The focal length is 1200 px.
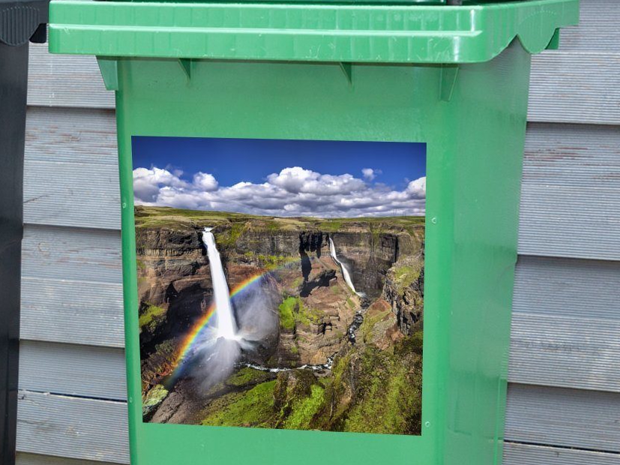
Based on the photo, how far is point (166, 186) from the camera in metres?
2.23

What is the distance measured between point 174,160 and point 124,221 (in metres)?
0.17

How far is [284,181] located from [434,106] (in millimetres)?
300

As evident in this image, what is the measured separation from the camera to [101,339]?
11.5 feet

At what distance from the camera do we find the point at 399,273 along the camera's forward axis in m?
2.19

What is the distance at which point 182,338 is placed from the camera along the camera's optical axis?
7.43 ft

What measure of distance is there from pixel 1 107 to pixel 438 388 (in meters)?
1.11

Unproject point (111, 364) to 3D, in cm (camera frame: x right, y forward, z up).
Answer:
(-60, 356, -40)

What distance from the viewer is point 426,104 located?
2.14 metres

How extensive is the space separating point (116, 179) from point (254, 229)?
4.36ft

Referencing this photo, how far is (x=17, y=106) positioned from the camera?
2679mm

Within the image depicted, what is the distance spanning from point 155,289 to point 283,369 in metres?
0.29

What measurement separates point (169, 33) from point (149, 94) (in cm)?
16

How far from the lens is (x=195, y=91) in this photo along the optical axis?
2204 millimetres

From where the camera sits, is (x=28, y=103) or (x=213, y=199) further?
(x=28, y=103)

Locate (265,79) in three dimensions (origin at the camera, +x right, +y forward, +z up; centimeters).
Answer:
(-8, 218, 28)

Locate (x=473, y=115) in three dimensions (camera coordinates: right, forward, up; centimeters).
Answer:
(30, 223, 22)

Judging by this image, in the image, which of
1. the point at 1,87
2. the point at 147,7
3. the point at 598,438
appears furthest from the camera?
the point at 598,438

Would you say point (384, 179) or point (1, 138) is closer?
point (384, 179)

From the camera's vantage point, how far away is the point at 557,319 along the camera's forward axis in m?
3.21

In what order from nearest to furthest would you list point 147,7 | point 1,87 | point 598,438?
point 147,7, point 1,87, point 598,438

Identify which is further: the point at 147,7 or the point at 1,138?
the point at 1,138

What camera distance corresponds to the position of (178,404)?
230 centimetres
